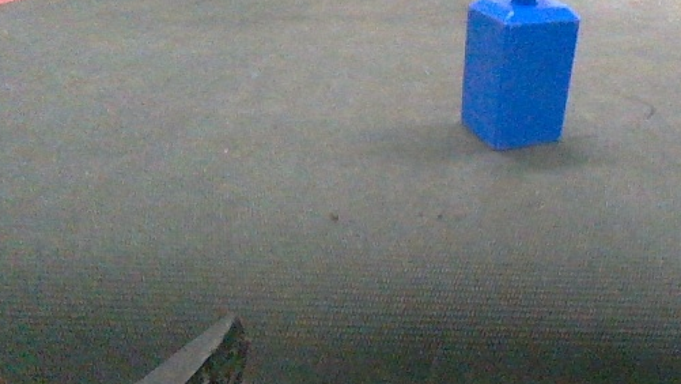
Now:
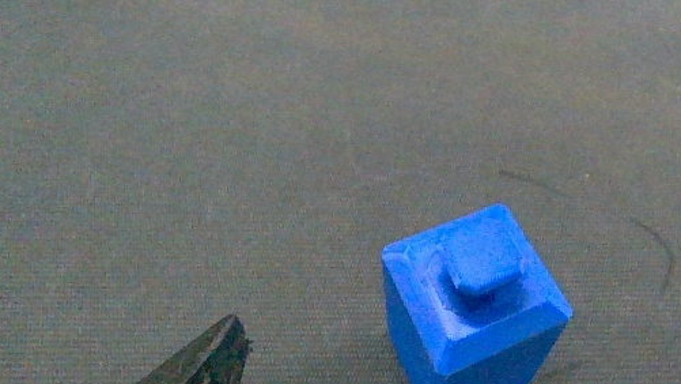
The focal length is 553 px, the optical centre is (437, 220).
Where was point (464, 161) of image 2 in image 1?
hidden
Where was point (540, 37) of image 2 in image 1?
hidden
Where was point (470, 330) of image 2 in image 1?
[523, 7]
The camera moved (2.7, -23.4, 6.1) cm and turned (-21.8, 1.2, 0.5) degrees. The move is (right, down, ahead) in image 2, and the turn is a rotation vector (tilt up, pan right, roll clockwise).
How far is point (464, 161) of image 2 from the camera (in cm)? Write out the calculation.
Same point in image 1: hidden, so can't triangulate
Depth by eye ≈ 29.7 cm
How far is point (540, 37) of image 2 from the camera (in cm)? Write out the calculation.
Same point in image 1: hidden, so can't triangulate
Depth by eye ≈ 37.1 cm
